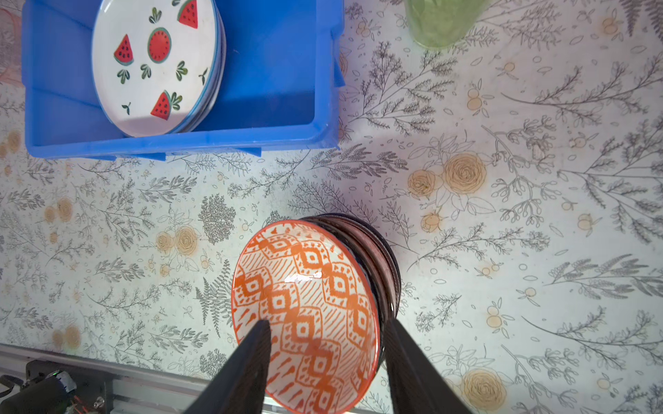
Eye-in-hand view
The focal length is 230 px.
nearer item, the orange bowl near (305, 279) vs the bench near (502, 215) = orange bowl
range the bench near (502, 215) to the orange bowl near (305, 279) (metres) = 0.199
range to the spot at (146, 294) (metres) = 0.350
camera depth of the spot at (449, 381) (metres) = 0.240
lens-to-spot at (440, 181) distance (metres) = 0.241
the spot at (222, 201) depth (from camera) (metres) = 0.313
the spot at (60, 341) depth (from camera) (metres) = 0.404
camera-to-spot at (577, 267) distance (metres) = 0.211
